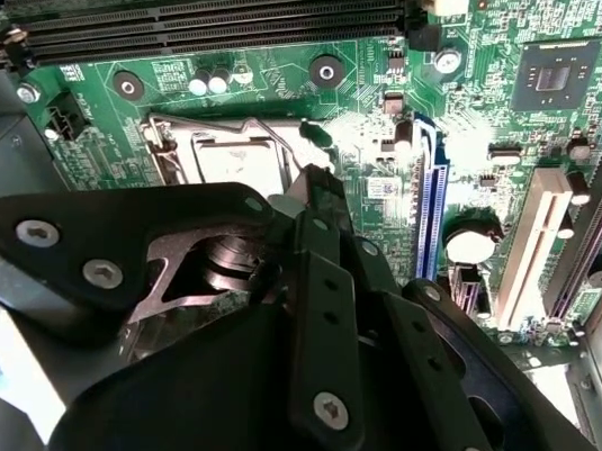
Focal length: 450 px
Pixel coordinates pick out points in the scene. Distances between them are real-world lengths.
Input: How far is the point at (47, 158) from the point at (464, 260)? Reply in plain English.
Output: About 19.0cm, straight-line.
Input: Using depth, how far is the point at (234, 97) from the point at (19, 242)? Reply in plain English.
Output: That's roughly 10.4cm.
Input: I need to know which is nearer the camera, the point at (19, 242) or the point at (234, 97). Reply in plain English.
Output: the point at (19, 242)
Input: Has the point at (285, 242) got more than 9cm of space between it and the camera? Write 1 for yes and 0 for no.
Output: 1
